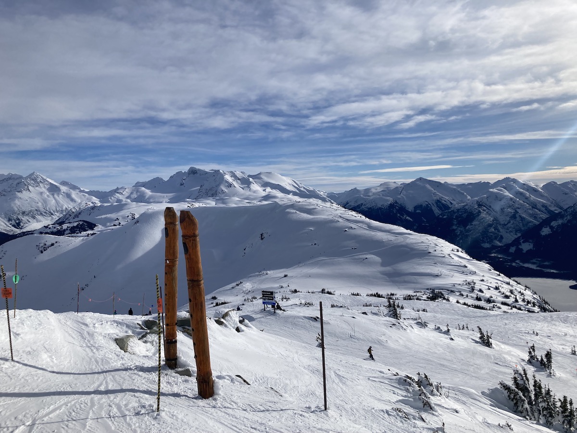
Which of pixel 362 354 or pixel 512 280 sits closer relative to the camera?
pixel 362 354

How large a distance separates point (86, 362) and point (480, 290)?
3931 cm

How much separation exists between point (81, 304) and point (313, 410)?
6494 cm

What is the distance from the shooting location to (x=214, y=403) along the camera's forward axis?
7191 mm

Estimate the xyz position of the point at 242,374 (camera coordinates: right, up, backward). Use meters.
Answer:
(-1.56, -5.35, -10.91)

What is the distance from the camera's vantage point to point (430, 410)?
9.80m

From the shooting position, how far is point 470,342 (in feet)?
61.1

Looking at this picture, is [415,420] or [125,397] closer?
[125,397]

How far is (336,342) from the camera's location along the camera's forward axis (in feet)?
60.2

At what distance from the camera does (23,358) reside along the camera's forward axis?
26.7ft

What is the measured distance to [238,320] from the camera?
18.4m

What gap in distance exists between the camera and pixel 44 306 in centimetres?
6269

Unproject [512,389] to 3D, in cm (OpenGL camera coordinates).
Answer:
(859, -662, -1230)

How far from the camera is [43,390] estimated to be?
21.8 feet

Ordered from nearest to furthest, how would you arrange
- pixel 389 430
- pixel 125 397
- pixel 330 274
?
pixel 125 397 → pixel 389 430 → pixel 330 274

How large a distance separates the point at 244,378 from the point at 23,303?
7850 centimetres

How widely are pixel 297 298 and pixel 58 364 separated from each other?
23542mm

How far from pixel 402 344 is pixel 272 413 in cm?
1288

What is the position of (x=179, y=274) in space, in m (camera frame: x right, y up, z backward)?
(-20.10, -10.70, -59.25)

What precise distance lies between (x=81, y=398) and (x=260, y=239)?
6553 centimetres

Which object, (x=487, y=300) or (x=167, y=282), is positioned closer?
(x=167, y=282)

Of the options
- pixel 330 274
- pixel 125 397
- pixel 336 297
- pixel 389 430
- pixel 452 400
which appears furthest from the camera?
pixel 330 274

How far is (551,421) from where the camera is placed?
37.4 feet
